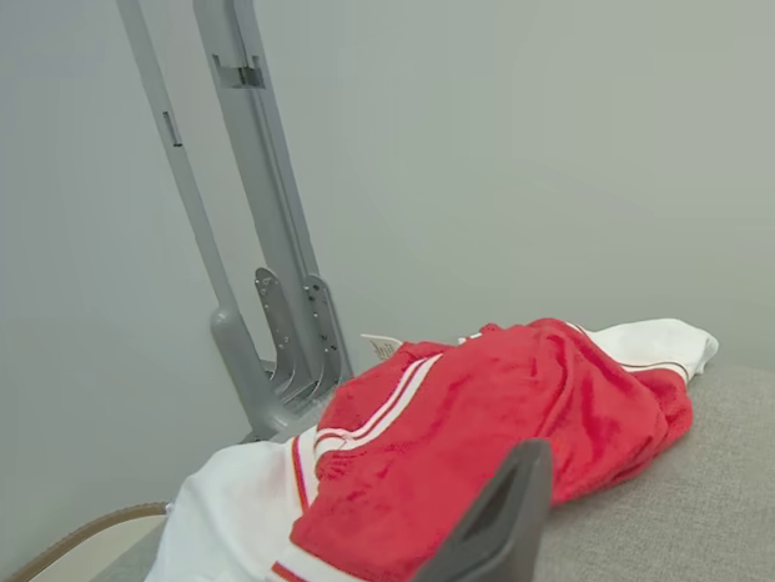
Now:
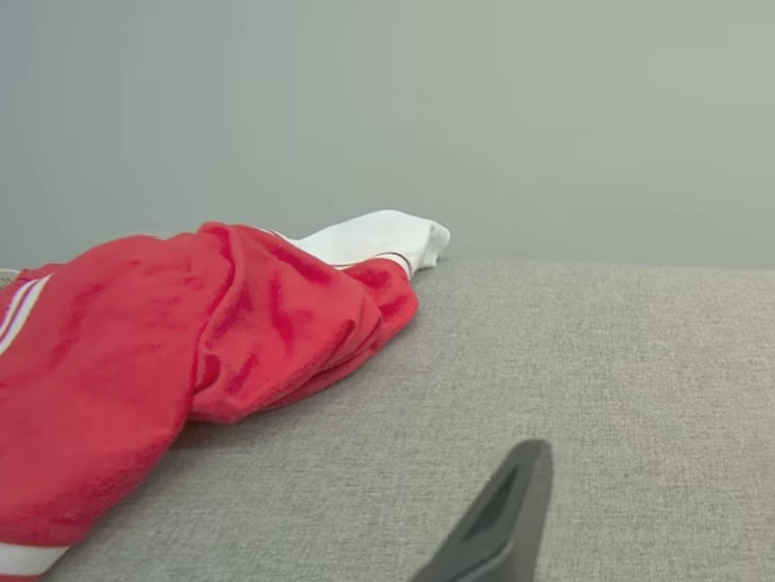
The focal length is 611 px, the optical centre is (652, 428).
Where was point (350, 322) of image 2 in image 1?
[648, 438]
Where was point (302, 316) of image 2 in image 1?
[610, 424]
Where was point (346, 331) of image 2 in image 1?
[644, 444]
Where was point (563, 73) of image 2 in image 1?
out of view
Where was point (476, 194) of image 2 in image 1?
[727, 289]
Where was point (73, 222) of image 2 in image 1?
[401, 270]
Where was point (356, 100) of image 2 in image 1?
[644, 201]
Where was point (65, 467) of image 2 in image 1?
[431, 530]
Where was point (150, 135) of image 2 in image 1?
[476, 211]
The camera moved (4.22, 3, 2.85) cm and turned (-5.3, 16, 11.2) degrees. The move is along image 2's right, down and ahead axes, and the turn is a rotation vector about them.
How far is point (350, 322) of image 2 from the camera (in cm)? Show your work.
Match in image 1: (648, 438)
Lens distortion: small
Corrected for the turn = (648, 438) rotated by (5.3, -16, -11.2) degrees = (470, 398)
Disparity in x = 470 − 350 = 120 px
Pixels from centre = 470 − 652 = -182 px
Depth = (focal length × move right − pixels from centre × move ahead) ÷ disparity = (611 × 4.22 − (-182) × 2.85) ÷ 120 = (2578.42 − (-518.7)) ÷ 120 = 3097.12 ÷ 120 = 25.8 cm
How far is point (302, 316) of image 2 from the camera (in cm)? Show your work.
Match in image 1: (610, 424)
Lens distortion: small
Corrected for the turn = (610, 424) rotated by (5.3, -16, -11.2) degrees = (425, 392)
Disparity in x = 425 − 302 = 123 px
Pixels from centre = 425 − 652 = -227 px
Depth = (focal length × move right − pixels from centre × move ahead) ÷ disparity = (611 × 4.22 − (-227) × 2.85) ÷ 123 = (2578.42 − (-646.95)) ÷ 123 = 3225.37 ÷ 123 = 26.2 cm
